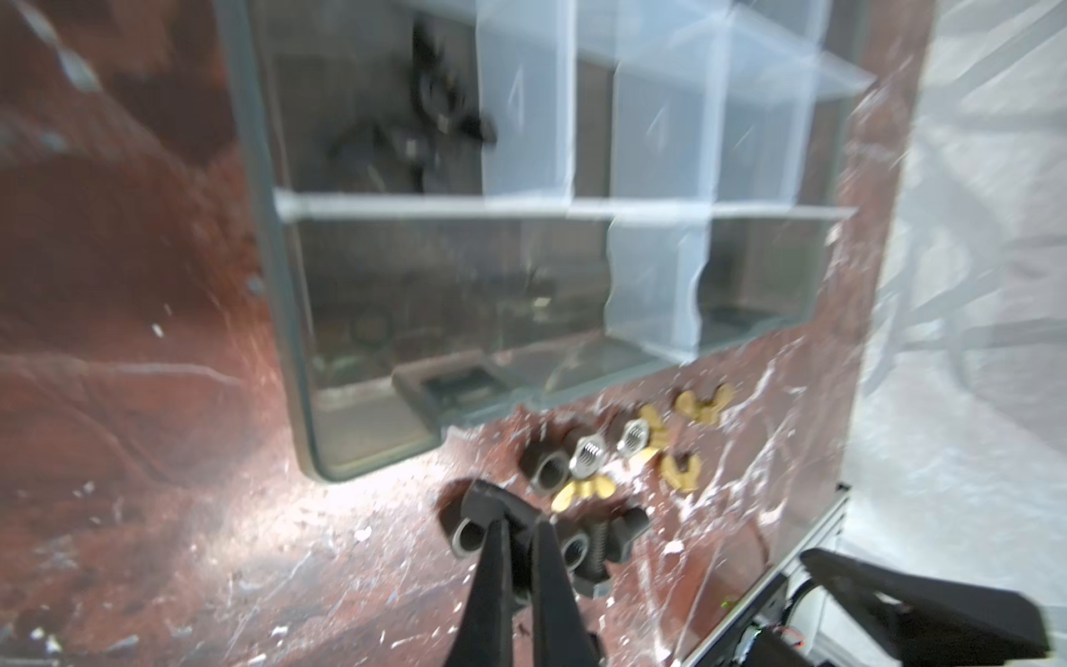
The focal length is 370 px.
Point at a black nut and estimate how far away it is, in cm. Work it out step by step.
Pixel: (628, 526)
Edges: (608, 560), (640, 508)
Size in pixels = sqrt((640 - 608)^2 + (560 - 508)^2) = 61 px
Real size: about 3.9 cm
Distance = focal length * real size / size in pixels = 370 * 3.9 / 61 = 23.7 cm
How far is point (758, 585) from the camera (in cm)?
44.8
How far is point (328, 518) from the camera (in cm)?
14.8
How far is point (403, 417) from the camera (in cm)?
12.3
